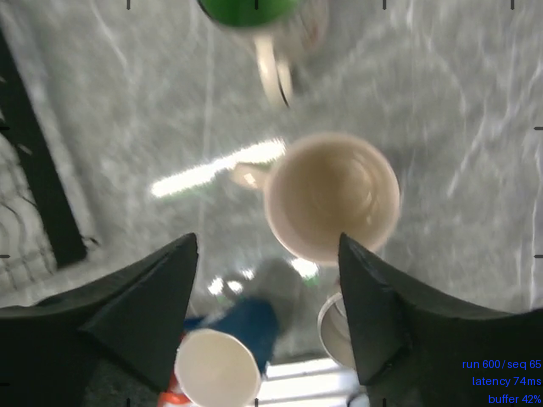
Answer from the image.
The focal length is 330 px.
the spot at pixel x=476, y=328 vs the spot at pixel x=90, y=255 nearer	the spot at pixel x=476, y=328
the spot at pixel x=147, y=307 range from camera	9.5 cm
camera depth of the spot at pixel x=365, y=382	9.9 cm
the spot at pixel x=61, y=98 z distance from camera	44.4 cm
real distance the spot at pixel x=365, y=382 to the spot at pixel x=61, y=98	50.8 cm
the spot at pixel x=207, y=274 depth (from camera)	41.7 cm
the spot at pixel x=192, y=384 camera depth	31.4 cm
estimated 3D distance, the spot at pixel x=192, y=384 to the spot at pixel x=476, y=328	33.1 cm
